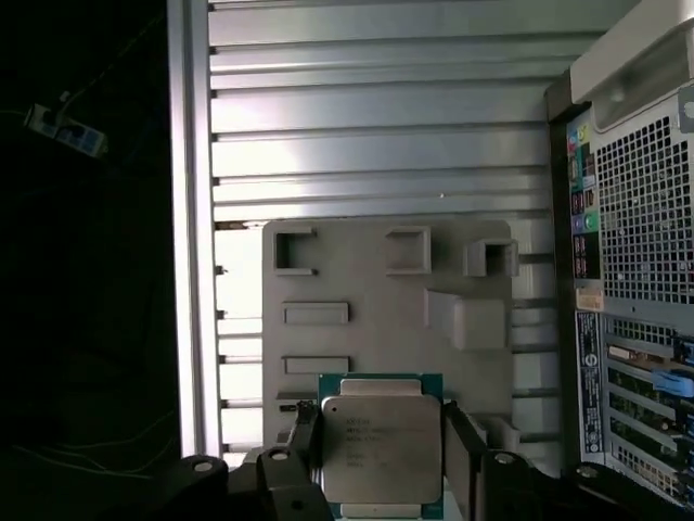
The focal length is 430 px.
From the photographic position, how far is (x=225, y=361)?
38.8 centimetres

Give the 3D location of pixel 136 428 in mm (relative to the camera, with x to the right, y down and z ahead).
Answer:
(-599, 458, 1223)

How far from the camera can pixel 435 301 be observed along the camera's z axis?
33.7 centimetres

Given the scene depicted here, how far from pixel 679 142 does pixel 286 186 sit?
28.1 cm

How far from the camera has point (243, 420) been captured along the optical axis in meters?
0.384

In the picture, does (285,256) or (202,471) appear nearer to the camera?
(202,471)

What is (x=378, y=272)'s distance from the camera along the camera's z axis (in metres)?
0.376

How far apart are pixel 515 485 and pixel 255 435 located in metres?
0.325

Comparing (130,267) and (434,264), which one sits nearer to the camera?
(434,264)

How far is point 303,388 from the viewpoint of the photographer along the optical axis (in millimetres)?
374

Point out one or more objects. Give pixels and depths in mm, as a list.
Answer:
- grey fixture plate (369, 272): 376 mm
- cpu (380, 448): 152 mm

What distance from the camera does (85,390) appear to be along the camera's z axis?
1.220m

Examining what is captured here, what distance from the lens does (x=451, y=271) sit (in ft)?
1.237

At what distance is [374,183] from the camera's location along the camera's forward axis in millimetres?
383

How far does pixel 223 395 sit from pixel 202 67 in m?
0.296

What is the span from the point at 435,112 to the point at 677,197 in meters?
0.202

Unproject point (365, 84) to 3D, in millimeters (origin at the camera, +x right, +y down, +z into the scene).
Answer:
(19, -165, 384)

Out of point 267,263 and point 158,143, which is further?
point 158,143
